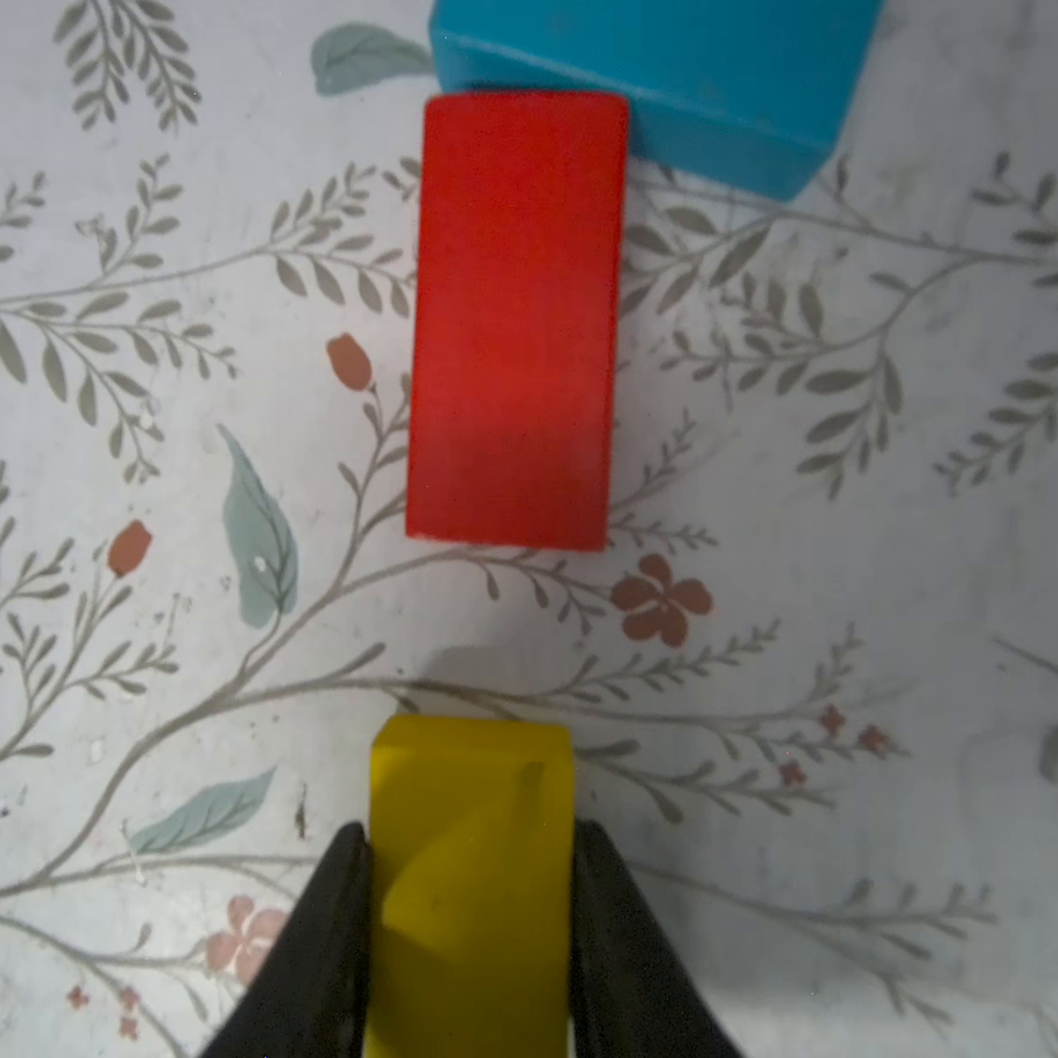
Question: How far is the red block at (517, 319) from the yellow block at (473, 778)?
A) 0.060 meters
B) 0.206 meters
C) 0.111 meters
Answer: A

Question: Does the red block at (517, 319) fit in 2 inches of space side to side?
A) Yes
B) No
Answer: A

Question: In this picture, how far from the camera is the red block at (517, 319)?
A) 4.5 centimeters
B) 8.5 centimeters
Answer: B

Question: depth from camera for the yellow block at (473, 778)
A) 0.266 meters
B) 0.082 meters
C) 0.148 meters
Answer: B

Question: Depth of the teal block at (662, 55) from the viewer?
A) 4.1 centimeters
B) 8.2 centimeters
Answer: B

